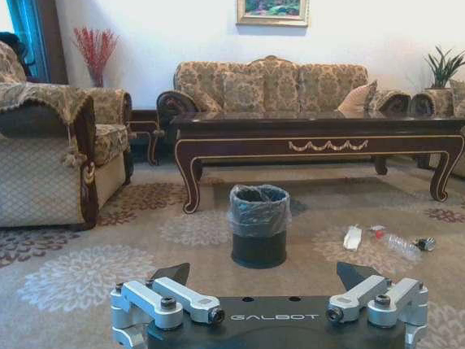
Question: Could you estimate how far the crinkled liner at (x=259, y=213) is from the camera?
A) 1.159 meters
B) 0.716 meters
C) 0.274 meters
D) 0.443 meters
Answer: A)

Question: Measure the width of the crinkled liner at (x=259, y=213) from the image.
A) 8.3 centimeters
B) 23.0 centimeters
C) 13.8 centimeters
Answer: B)

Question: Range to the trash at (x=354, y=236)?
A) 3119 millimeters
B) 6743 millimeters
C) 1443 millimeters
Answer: C)

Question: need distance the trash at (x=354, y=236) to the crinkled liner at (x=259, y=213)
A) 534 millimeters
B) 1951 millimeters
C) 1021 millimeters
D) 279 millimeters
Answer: A)

